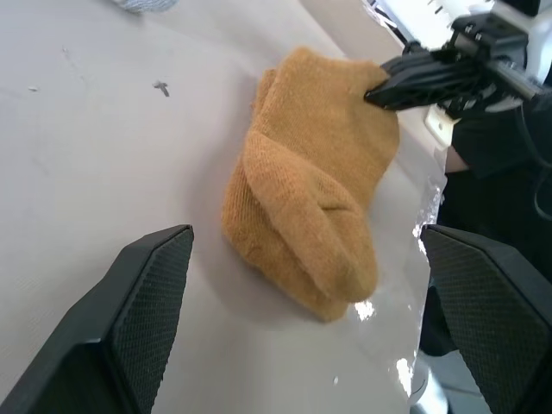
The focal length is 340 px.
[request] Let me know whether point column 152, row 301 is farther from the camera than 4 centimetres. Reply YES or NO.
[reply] YES.
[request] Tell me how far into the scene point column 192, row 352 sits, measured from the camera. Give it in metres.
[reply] 0.101 metres.
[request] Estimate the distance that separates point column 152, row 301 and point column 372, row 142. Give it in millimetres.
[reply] 172 millimetres.
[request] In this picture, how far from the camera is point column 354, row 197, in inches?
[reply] 7.1 inches.
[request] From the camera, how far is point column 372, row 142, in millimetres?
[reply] 207 millimetres.
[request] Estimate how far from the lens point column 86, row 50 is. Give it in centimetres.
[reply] 13.8 centimetres.
